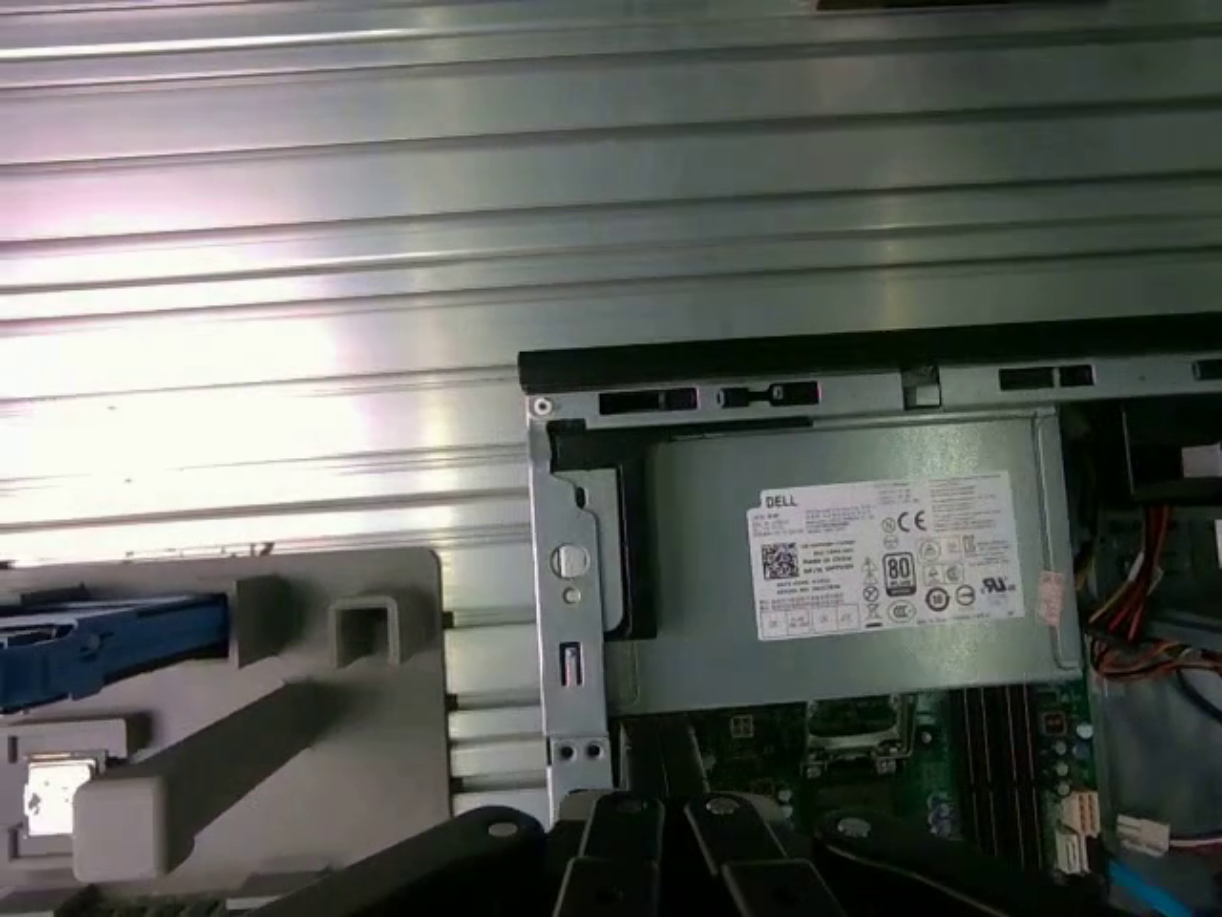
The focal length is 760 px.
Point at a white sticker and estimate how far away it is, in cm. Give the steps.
Position in the image: (875, 554)
Edges: (753, 567), (1016, 542)
Span in pixels = sqrt((1016 - 753)**2 + (567 - 542)**2) = 264 px
Actual span ~ 7.6 cm
Depth = focal length * actual span / span in pixels = 760 * 7.6 / 264 = 21.9 cm
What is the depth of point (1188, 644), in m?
0.310
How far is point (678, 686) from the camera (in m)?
0.211
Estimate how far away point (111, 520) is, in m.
0.368
